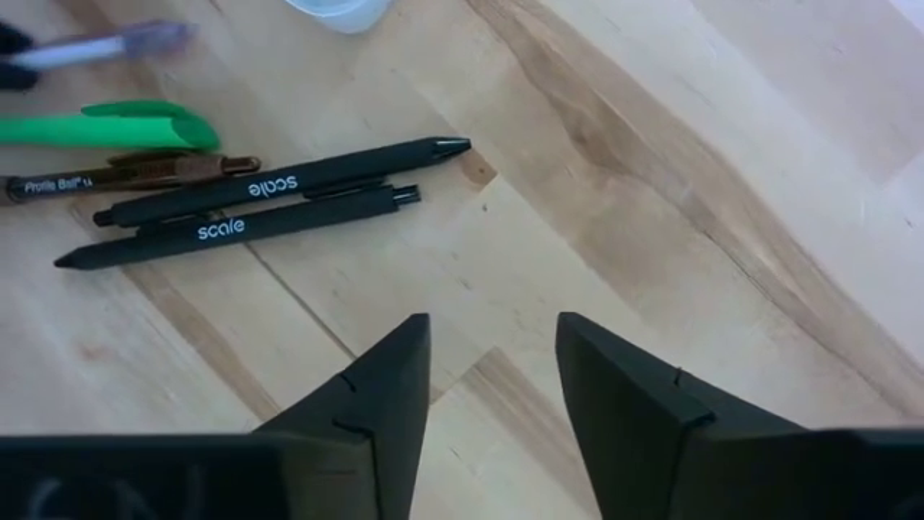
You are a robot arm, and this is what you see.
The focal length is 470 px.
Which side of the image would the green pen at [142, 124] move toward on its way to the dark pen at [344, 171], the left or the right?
right
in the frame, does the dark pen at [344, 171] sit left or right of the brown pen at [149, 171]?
right
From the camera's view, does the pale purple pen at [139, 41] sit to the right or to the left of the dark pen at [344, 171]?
left
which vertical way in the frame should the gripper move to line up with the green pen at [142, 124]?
up
